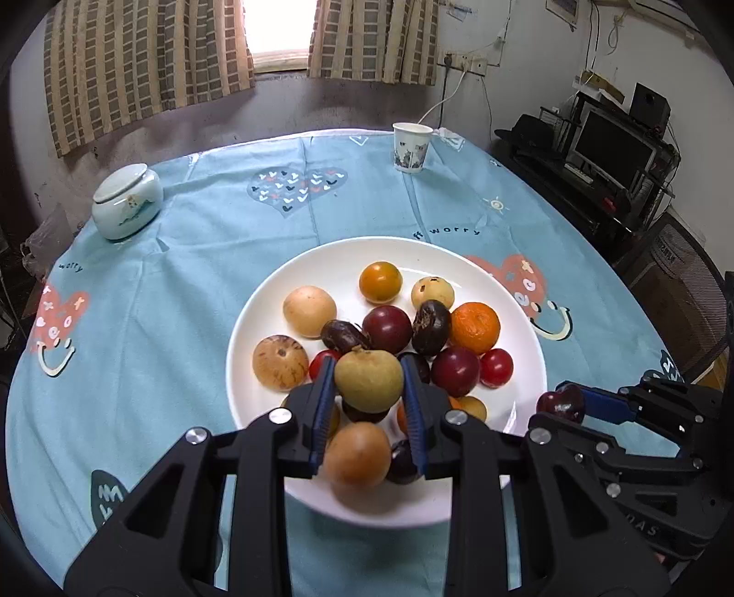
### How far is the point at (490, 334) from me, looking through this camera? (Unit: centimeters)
Approximately 21.3 centimeters.

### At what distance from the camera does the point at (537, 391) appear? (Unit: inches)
I'd say 7.4 inches.

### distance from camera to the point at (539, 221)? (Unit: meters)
Estimated at 0.380 meters.

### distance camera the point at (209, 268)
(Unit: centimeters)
Its depth is about 28.8 centimeters.

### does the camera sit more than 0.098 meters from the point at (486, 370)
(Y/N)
Y

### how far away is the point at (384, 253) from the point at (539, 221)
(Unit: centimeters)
About 28.4 centimeters.

